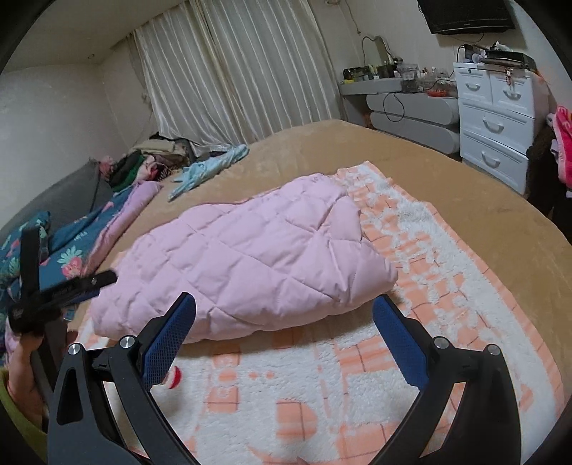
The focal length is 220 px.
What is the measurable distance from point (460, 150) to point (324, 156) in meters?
0.999

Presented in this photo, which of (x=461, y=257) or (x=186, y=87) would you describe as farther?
(x=186, y=87)

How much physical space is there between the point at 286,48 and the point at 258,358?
2.900 meters

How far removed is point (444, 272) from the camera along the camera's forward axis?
0.248 metres

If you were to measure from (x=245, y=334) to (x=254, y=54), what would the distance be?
110.87 inches

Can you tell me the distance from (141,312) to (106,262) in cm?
73.1

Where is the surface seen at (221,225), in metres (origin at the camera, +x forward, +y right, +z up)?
(0.359, -0.106, 0.016)

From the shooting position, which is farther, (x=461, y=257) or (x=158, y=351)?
(x=461, y=257)

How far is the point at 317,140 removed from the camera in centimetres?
100.5

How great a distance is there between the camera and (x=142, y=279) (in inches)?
12.54

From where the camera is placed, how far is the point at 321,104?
2.369 metres

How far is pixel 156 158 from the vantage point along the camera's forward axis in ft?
6.207

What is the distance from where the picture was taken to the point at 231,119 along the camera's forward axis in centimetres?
234.4

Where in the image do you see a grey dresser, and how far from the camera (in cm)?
(410,107), 122.1 cm

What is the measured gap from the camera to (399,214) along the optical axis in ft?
1.237

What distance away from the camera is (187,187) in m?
1.052

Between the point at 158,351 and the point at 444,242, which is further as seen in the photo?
the point at 444,242

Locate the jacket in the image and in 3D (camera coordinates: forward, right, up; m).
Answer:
[250, 261], at (0.277, -0.043, -0.034)

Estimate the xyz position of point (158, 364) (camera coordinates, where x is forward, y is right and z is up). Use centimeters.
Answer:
(6.6, -5.1, -5.2)
